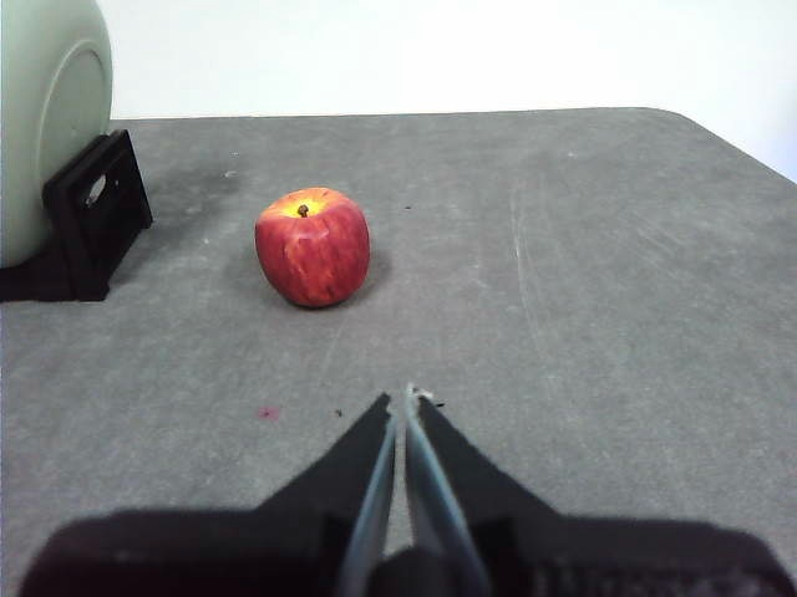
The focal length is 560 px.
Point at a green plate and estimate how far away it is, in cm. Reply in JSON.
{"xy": [50, 124], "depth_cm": 32.6}
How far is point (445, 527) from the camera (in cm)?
8.6
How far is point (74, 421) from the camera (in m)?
0.285
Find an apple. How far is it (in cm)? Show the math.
Pixel: (313, 248)
Edges: (302, 189), (325, 306)
Span in pixels = sqrt((325 - 302)^2 + (306 - 189)^2) = 119 px
Real span: about 7.7 cm
Distance = focal length * real span / span in pixels = 560 * 7.7 / 119 = 36.2 cm
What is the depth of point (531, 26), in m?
0.678
